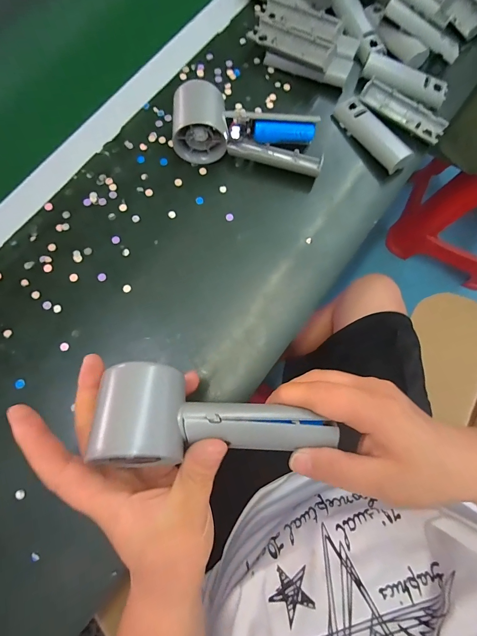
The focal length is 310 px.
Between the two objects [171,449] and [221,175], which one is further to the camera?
[221,175]

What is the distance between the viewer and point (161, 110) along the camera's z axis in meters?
0.38

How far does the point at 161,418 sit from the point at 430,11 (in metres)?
0.56

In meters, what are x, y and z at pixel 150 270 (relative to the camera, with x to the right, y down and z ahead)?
(-0.093, -0.050, 0.334)

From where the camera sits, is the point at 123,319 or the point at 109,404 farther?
the point at 123,319

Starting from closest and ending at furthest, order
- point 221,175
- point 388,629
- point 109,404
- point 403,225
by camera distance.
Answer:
point 109,404 < point 388,629 < point 221,175 < point 403,225

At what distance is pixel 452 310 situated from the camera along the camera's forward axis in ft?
2.27

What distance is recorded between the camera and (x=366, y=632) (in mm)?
241

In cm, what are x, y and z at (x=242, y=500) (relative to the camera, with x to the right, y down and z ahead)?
(0.5, 25.0, 43.0)

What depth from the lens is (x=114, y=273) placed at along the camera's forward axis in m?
0.33

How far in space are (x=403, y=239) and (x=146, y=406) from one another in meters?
1.26

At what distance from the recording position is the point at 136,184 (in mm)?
352

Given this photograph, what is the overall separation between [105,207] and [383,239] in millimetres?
1189

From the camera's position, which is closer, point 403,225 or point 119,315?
point 119,315

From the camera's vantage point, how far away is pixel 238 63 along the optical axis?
0.40 metres

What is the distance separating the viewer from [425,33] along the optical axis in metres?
0.39

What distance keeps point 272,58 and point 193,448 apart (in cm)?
44.9

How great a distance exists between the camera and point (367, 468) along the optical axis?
197mm

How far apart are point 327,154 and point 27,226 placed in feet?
1.16

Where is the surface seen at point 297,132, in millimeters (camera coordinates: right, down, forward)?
(65, -204, 345)

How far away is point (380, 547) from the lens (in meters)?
0.28

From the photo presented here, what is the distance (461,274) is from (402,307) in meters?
0.72

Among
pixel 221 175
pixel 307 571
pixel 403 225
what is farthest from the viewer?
pixel 403 225
